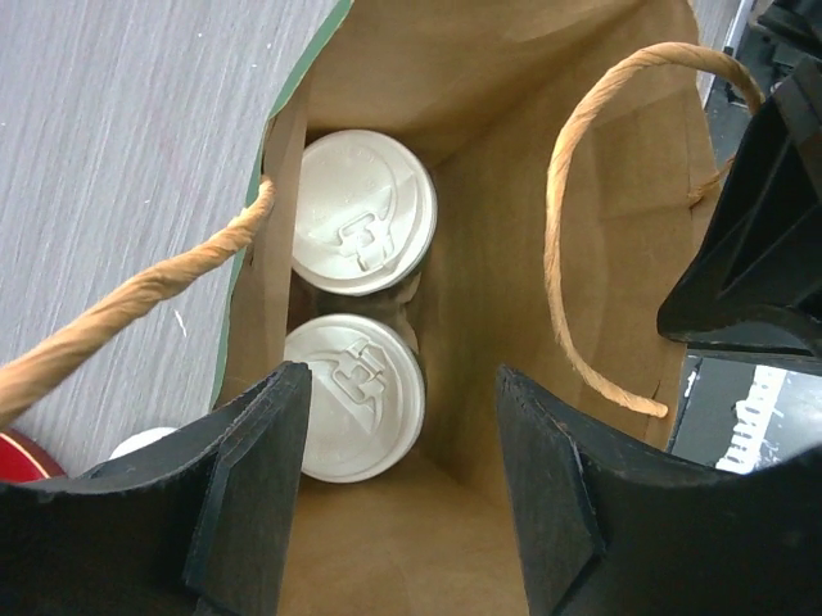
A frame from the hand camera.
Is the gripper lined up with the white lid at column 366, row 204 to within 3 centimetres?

nope

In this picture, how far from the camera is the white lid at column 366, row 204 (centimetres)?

25.8 centimetres

